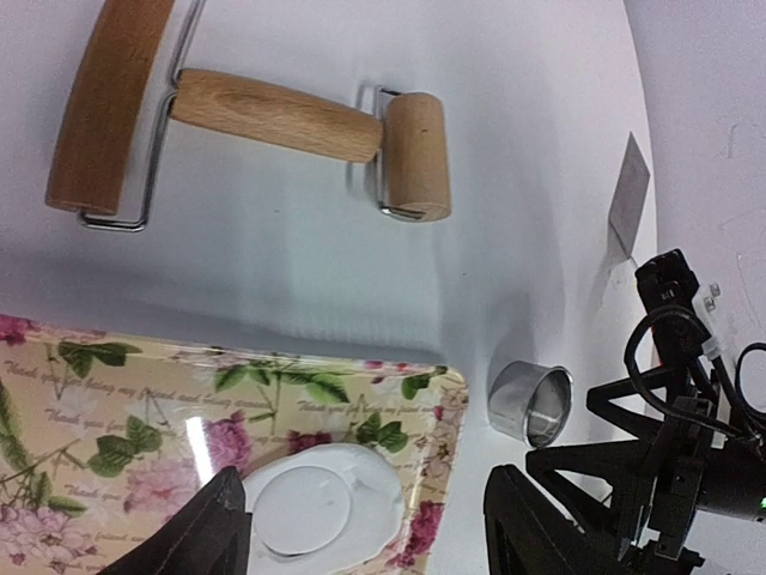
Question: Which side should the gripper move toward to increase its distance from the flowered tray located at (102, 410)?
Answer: right

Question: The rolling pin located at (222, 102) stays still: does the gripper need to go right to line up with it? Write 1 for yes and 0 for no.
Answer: 0

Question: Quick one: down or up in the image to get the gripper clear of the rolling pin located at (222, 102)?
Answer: down

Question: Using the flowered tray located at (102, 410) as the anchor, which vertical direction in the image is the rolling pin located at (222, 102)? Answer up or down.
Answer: up

